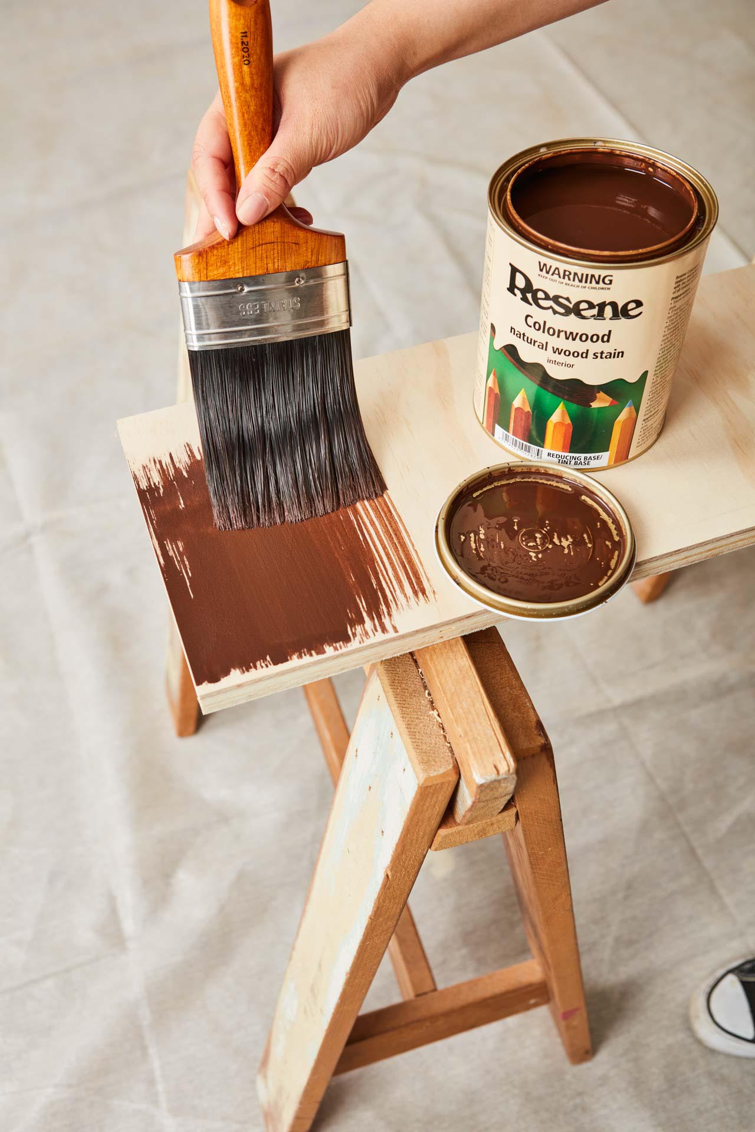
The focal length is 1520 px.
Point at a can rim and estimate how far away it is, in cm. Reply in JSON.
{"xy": [626, 148], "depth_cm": 75.5}
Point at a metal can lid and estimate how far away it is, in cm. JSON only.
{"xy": [535, 540], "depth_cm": 74.7}
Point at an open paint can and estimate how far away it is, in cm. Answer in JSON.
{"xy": [587, 297], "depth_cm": 70.3}
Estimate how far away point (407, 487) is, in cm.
79.0
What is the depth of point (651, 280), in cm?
69.4
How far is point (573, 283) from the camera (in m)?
0.700
